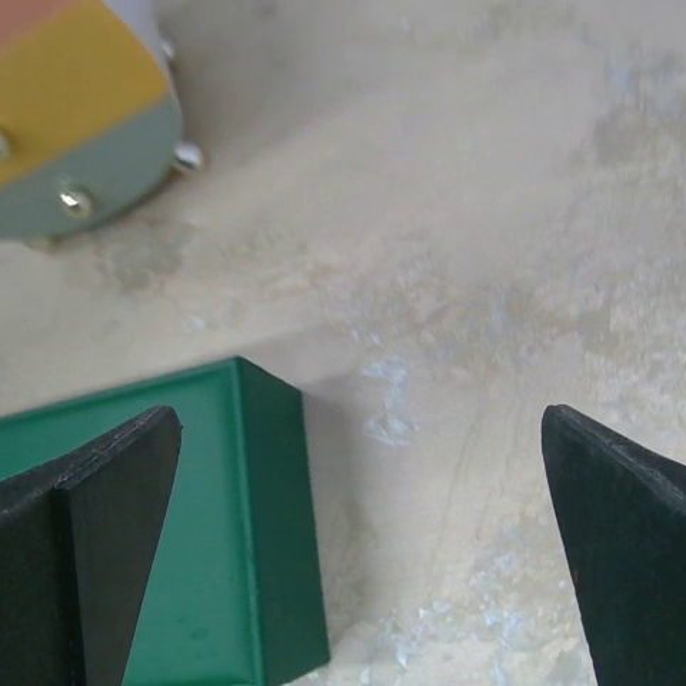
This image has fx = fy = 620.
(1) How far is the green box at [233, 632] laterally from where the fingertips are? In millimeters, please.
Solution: left by 63
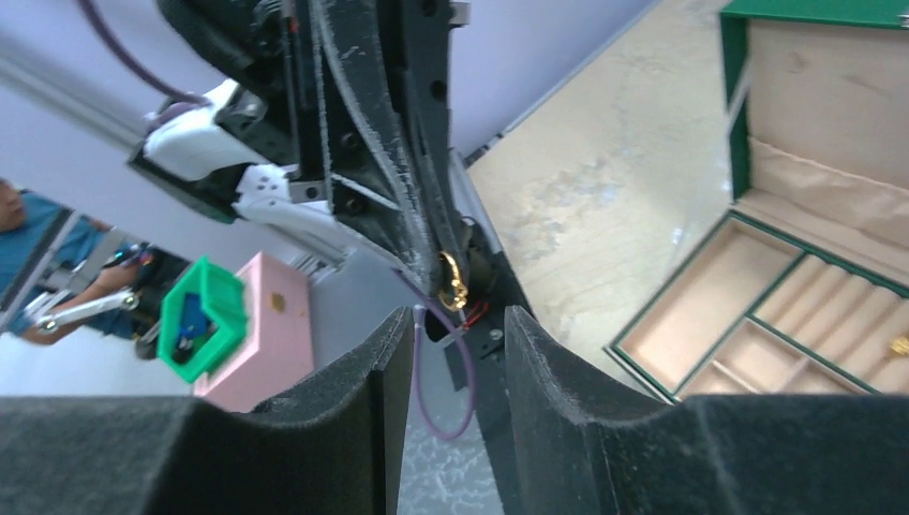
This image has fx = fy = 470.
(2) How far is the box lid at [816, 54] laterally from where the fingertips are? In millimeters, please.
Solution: right by 212
